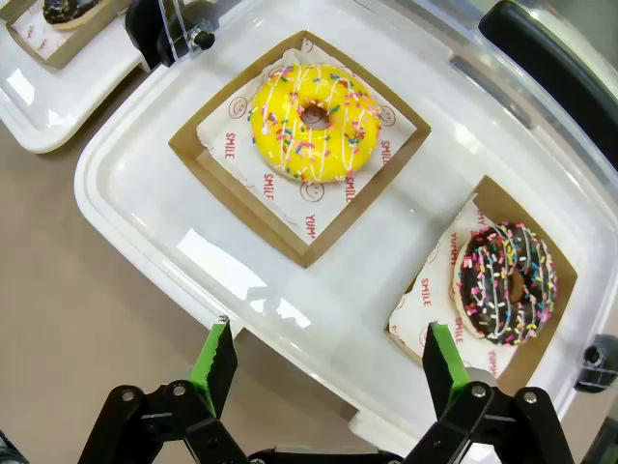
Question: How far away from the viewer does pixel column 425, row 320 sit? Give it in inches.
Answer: About 9.4 inches.

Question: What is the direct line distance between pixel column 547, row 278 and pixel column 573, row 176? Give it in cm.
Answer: About 14.2 centimeters.

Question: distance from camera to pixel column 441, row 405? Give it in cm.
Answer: About 11.0 centimeters.

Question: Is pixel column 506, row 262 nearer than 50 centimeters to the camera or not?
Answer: Yes.

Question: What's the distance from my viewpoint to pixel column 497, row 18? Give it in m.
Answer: About 0.070 meters.

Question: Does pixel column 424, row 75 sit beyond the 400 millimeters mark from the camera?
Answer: No.

